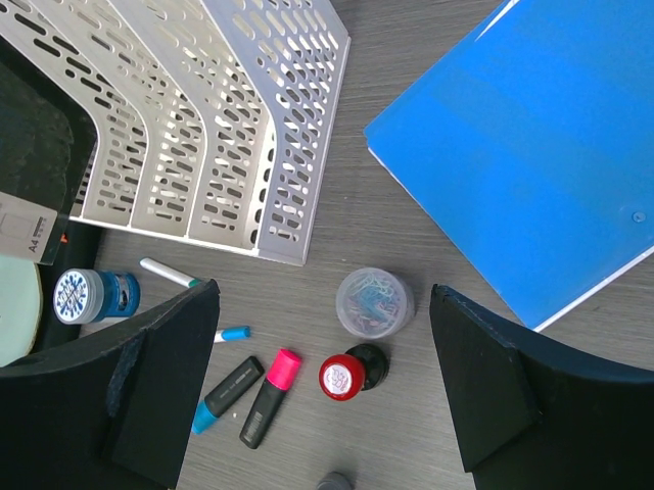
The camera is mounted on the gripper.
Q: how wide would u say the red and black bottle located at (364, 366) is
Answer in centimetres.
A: 3.1 cm.
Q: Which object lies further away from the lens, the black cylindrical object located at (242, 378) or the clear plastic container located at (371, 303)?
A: The black cylindrical object.
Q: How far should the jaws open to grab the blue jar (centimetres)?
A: 5.9 cm.
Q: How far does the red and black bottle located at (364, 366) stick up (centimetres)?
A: 7.5 cm.
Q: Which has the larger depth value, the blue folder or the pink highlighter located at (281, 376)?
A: The pink highlighter.
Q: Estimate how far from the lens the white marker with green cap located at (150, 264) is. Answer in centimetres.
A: 49.7 cm.
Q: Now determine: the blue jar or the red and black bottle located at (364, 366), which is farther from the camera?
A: The blue jar.
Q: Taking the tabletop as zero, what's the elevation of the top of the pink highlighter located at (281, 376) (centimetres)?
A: 1.6 cm.
